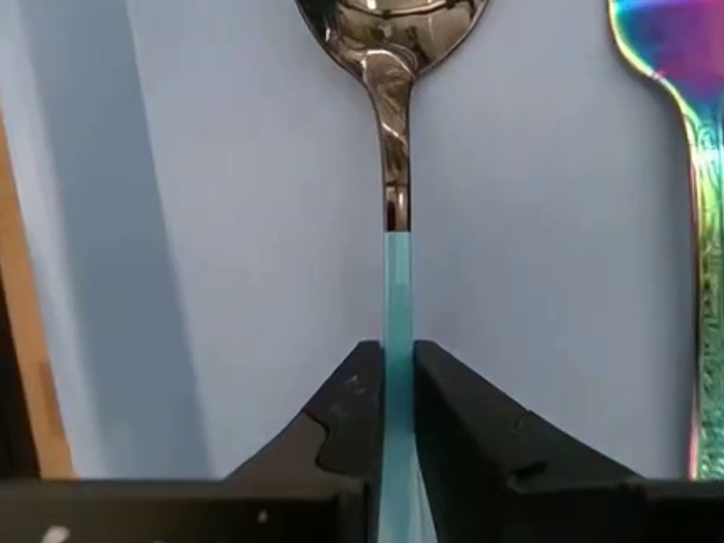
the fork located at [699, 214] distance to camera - 104 mm
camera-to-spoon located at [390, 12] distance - 107 mm
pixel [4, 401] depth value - 140 mm
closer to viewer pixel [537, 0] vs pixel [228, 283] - pixel [537, 0]
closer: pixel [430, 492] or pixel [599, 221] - pixel [430, 492]
